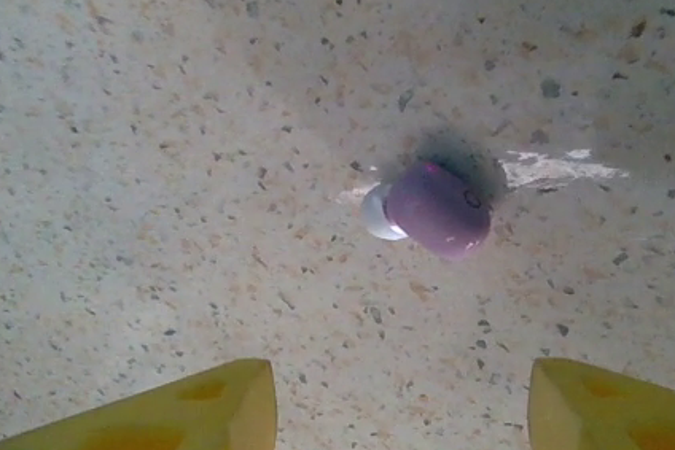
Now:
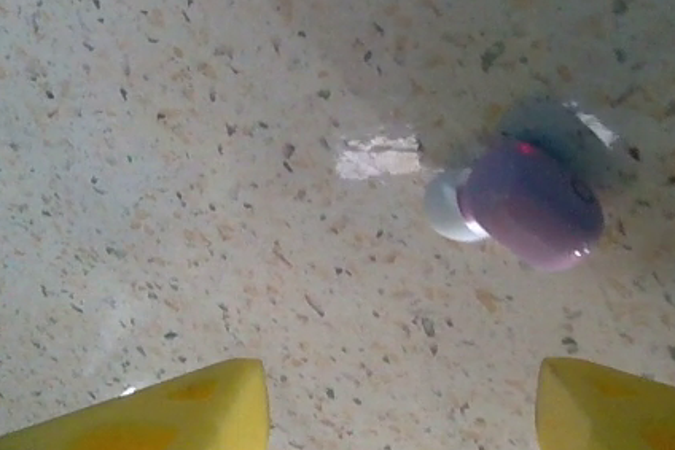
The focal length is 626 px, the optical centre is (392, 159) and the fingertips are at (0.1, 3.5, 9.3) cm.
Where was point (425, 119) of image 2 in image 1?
[361, 147]
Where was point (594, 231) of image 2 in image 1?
[481, 229]
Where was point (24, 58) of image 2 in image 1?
[55, 100]
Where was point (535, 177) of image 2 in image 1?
[436, 189]
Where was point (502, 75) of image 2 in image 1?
[413, 114]
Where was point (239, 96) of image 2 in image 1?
[223, 130]
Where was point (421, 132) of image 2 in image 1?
[358, 157]
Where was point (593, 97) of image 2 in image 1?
[478, 130]
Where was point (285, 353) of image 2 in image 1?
[265, 344]
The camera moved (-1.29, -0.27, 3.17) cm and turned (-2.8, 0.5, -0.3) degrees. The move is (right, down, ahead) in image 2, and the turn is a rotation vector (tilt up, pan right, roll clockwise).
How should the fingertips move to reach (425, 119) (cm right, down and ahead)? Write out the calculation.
In image 1: (361, 147)
Lens distortion: small
With the camera's turn undone = (361, 147) rotated by (2.8, -0.5, 0.3) degrees = (356, 116)
Shift in x = 356 - 425 = -69 px
Pixels from centre = 356 - 392 = -36 px
Depth = (focal length * move right - pixels from centre * move ahead) / shift = (626 * (-1.29) - (-36) * 3.17) / (-69) = (-807.54 - (-114.12)) / (-69) = -693.42 / (-69) = 10.0 cm
Right of the camera = (x - centre x) * depth / focal length = (425 - 392) * 10.0 / 626 = 0.5 cm
Down from the camera = (y - centre y) * depth / focal length = (119 - 159) * 10.0 / 626 = -0.6 cm
From the fingertips = (right, down, depth) - fingertips = (0.5, -0.6, 10.0) - (0.1, 3.5, 9.3) = (0.4, -4.1, 0.7) cm
Between the fingers? no
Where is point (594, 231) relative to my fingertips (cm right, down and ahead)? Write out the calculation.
In image 1: (481, 229)
Lens distortion: small
With the camera's turn undone = (481, 229) rotated by (2.8, -0.5, 0.3) degrees = (475, 199)
Shift in x = 475 - 594 = -119 px
Pixels from centre = 475 - 392 = 83 px
Depth = (focal length * move right - pixels from centre * move ahead) / shift = (626 * (-1.29) - 83 * 3.17) / (-119) = (-807.54 - 263.11) / (-119) = -1070.65 / (-119) = 9.0 cm
Right of the camera = (x - centre x) * depth / focal length = (594 - 392) * 9.0 / 626 = 2.9 cm
Down from the camera = (y - centre y) * depth / focal length = (231 - 159) * 9.0 / 626 = 1.0 cm
From the fingertips = (right, down, depth) - fingertips = (2.9, 1.0, 9.0) - (0.1, 3.5, 9.3) = (2.8, -2.5, -0.3) cm
Between the fingers? no
